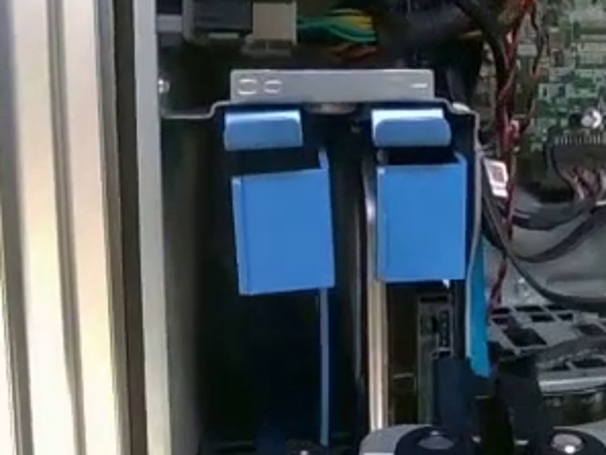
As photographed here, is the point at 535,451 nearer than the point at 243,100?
Yes

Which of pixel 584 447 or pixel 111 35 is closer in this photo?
pixel 584 447

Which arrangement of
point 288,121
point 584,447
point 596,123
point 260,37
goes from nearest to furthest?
point 584,447 → point 288,121 → point 260,37 → point 596,123

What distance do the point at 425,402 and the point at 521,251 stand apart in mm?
152

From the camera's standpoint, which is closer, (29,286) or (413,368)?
(413,368)

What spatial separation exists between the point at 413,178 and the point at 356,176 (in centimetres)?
1.6

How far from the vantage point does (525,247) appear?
0.328 metres

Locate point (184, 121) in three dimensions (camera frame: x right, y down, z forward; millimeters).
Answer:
(-25, -23, 174)

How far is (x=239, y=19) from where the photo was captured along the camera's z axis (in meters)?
0.188

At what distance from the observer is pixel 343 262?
190mm

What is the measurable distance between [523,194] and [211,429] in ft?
0.490

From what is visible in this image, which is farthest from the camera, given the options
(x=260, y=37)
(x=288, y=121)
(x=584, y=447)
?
(x=260, y=37)

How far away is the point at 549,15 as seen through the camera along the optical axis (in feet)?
0.991

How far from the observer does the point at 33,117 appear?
32.1cm

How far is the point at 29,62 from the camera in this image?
31.8 centimetres

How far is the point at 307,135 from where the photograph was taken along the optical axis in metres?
0.179

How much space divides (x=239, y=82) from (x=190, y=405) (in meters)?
0.103

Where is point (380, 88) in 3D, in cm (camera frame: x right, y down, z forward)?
(1.7, -3.0, 17.3)

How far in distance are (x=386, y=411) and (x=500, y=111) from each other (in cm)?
10.9

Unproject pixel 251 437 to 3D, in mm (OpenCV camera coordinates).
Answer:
(-16, 67, 274)

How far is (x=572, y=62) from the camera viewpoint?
0.307m

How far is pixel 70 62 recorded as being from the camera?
0.319 metres
